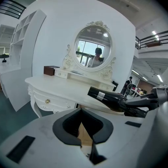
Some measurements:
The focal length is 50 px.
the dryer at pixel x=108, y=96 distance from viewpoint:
7.4 in.
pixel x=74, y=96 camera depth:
11.8 in.
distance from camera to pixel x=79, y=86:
18.5 in.
